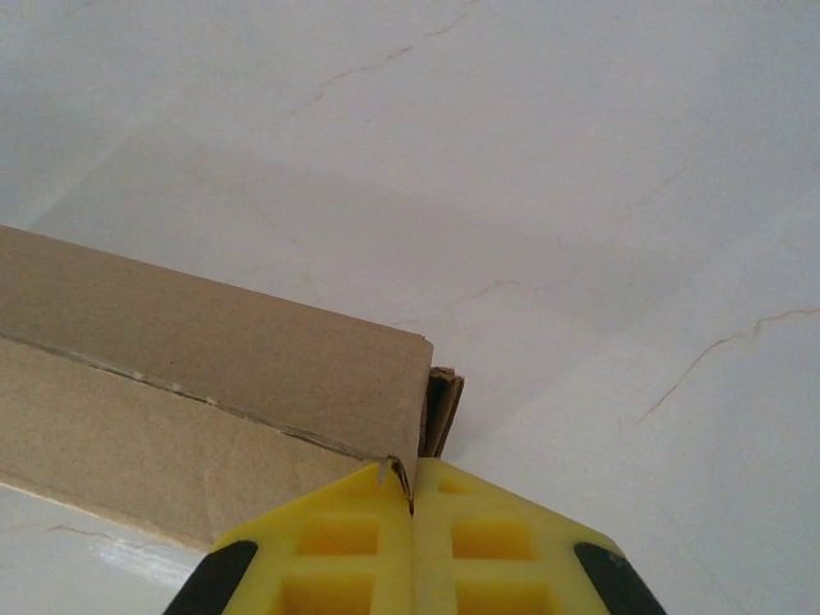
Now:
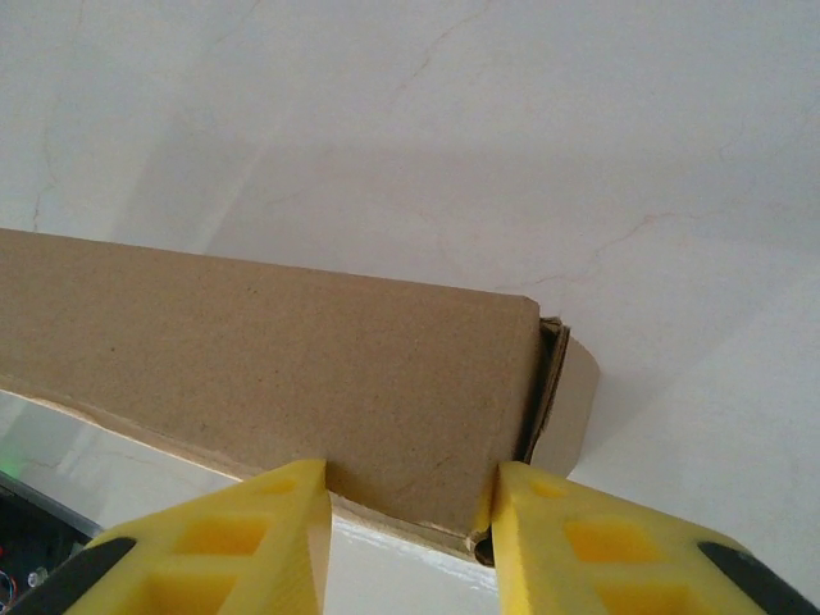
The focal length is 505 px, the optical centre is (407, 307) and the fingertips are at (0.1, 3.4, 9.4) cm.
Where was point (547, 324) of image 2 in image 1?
[441, 373]
